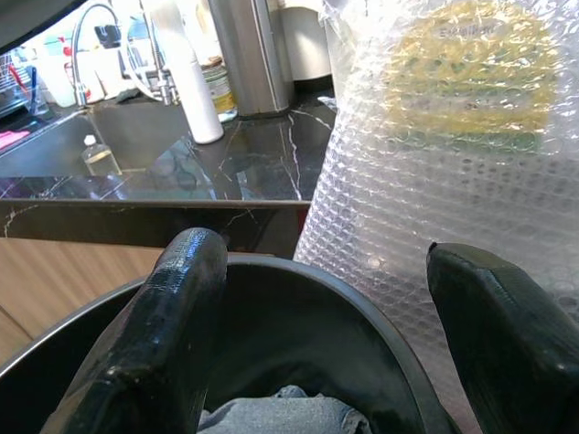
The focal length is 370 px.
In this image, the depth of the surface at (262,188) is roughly 51 centimetres.
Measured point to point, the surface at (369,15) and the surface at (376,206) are 10 centimetres apart.
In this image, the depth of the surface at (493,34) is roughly 15 centimetres.
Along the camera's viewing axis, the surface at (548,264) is 19 centimetres out.
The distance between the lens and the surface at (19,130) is 98 centimetres.
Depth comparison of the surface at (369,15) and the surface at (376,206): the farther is the surface at (376,206).
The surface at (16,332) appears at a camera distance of 90 centimetres.
